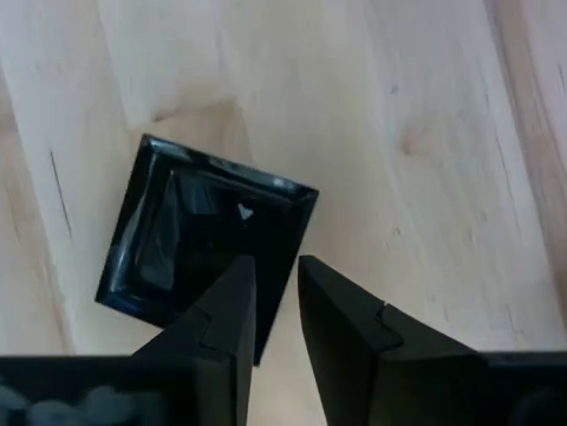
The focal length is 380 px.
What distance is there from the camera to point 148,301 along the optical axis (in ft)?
0.435

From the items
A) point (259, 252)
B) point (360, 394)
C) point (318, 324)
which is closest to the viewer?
point (360, 394)

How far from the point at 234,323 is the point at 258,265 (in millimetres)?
62

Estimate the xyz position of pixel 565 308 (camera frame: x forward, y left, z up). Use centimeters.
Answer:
(13.3, -9.2, -3.1)

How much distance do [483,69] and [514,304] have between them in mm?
78

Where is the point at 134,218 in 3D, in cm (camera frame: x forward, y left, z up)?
(12.9, 5.2, -0.2)

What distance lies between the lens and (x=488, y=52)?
0.130 m

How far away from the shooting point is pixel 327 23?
0.132m

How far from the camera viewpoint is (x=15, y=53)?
0.461ft

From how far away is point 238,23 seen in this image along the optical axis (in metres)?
0.134

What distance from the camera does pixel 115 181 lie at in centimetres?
14.1

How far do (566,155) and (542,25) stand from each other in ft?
0.137

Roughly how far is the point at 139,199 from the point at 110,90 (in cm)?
4.6

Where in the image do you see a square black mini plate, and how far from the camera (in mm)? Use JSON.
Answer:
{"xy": [182, 241], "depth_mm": 133}

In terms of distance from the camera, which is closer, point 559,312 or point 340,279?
point 340,279

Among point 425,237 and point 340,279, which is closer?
point 340,279

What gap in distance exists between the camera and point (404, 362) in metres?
0.053

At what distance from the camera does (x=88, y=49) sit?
0.139m
